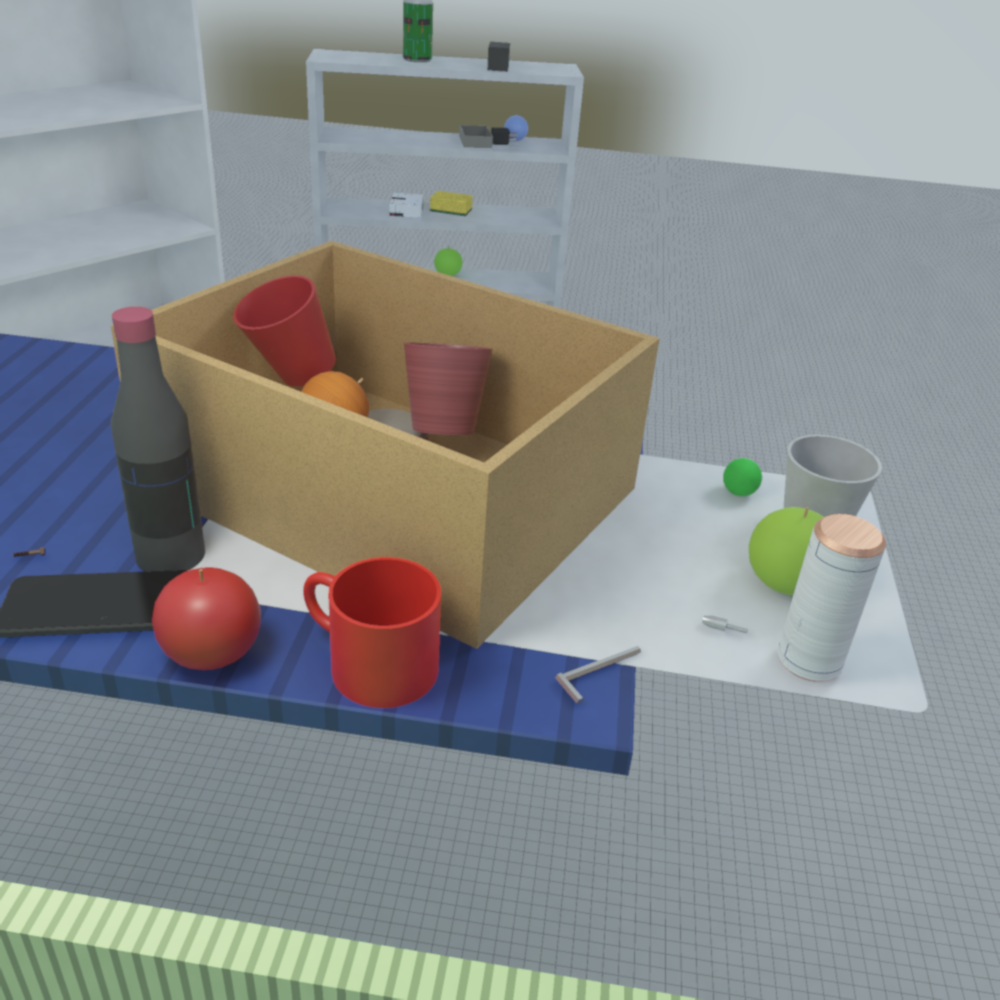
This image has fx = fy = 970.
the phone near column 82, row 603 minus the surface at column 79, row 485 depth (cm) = -16
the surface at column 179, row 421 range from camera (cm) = 78
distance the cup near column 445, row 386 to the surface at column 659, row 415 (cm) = 179
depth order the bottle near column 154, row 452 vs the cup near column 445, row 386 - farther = cup
